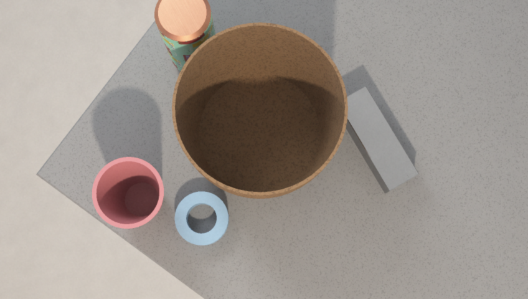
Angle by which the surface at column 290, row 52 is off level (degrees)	86
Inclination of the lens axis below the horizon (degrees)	81
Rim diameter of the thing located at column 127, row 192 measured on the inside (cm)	6.0
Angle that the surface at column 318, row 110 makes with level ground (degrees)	79
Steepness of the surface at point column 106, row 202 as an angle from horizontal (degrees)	82
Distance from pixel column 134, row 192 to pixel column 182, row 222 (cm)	6.4
